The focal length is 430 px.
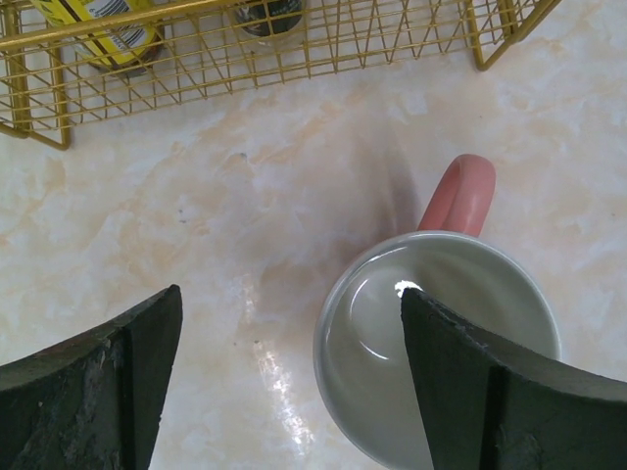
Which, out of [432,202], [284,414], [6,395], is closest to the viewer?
[6,395]

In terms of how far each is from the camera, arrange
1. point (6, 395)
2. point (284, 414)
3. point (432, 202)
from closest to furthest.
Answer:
point (6, 395) < point (432, 202) < point (284, 414)

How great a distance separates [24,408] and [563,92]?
285 mm

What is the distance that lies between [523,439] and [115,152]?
0.256 meters

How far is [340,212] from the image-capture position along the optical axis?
0.248 metres

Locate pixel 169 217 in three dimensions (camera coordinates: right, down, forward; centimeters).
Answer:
(-8.6, -1.0, 25.1)

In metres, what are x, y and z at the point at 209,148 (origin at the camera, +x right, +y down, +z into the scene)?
(-0.063, -0.052, 0.252)

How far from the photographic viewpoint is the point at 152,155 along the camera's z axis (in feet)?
0.831

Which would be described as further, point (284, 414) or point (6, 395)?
point (284, 414)

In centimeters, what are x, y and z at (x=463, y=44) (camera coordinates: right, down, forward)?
(8.8, -11.2, 25.0)

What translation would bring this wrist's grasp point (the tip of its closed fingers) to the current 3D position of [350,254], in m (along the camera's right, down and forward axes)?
(0.029, -0.010, 0.098)

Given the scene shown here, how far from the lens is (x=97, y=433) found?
84 mm

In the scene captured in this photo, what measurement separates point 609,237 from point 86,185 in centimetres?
30.8

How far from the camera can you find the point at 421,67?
0.821 feet

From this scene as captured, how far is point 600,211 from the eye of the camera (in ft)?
0.796

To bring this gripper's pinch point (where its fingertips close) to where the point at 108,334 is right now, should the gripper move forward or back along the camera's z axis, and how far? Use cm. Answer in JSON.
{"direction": "back", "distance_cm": 5.3}

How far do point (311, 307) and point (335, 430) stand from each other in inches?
2.80

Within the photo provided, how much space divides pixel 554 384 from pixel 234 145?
21.6cm

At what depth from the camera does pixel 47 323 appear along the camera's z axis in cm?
25.0

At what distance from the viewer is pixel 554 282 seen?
0.793 feet

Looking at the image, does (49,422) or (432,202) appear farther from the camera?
(432,202)

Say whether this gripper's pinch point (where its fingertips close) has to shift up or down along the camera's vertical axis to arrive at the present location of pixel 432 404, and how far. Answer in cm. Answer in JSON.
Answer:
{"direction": "down", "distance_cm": 2.4}

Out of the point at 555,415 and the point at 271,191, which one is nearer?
the point at 555,415

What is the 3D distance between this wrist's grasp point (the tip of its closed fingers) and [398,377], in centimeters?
11.0

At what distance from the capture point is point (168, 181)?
9.92 inches

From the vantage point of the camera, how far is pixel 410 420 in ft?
0.551

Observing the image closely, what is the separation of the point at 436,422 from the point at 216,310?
0.533ft
